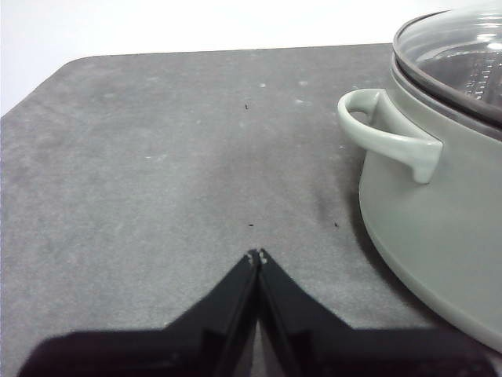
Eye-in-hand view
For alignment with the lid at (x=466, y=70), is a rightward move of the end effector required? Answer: yes
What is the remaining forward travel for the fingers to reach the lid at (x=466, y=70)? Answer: 0.190 meters
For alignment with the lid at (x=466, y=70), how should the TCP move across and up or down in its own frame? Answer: 0.169 meters to the right, 0.060 meters up
